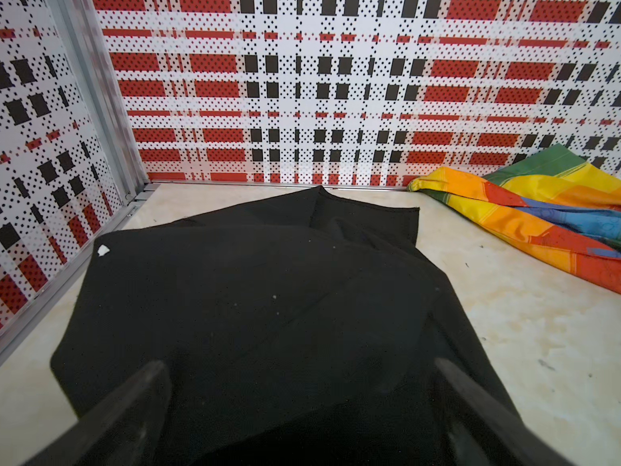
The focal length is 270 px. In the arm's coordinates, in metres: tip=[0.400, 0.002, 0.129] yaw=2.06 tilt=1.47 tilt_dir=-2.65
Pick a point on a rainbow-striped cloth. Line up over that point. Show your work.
Rainbow-striped cloth: at (594, 226)
Spot straight below the gripper: (296, 416)
Error right in the picture ≈ 0.370 m
Error up in the picture ≈ 0.223 m
Picture right, in the arm's axes = (cos(yaw), sin(yaw)) = (cos(2.06), sin(2.06)) = (-0.470, 0.883)
Picture up, in the arm's axes = (-sin(yaw), cos(yaw)) = (-0.883, -0.470)
Move = error right × picture right + error up × picture up = 0.370 × (-0.470, 0.883) + 0.223 × (-0.883, -0.470) = (-0.371, 0.222) m
Goal = tip + move = (0.400, 0.002) + (-0.371, 0.222) = (0.029, 0.224) m
Length of the move = √((-0.371)² + 0.222²) = 0.432 m
Lined up before the move (within 0.02 m)? 0.432 ≥ 0.02, so no
